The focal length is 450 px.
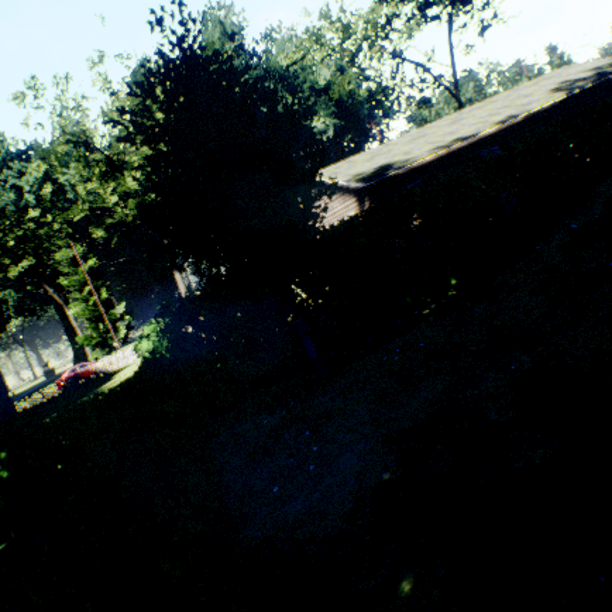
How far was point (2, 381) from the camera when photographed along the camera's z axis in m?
30.4

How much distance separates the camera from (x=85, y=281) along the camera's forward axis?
5417cm

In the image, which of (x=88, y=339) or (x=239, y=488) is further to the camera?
(x=88, y=339)

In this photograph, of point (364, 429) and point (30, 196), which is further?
point (30, 196)

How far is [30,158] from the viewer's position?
195 feet

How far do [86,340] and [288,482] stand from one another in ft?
181

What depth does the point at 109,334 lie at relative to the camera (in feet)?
178

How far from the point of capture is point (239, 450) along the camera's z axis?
897 centimetres

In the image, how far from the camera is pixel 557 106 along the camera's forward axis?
26.3m

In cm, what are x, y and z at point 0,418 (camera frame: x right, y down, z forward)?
(-1988, 730, 2814)

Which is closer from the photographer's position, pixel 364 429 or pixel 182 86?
pixel 364 429

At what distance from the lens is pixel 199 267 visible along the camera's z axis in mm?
10340

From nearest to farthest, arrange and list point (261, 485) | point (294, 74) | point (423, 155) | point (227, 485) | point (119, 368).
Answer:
point (261, 485) < point (227, 485) < point (423, 155) < point (119, 368) < point (294, 74)

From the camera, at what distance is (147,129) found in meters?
9.29

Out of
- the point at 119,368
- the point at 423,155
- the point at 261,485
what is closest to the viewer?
the point at 261,485

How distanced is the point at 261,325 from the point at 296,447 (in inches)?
172

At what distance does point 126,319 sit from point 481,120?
46365mm

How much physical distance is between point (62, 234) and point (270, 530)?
59.1 metres

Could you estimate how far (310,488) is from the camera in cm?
657

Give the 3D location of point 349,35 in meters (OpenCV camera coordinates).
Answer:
(3.79, -24.11, 38.71)

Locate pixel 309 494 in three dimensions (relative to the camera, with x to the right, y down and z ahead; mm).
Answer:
(5, 2518, 6447)

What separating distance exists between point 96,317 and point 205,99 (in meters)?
52.0

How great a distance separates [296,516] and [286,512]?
0.76 feet
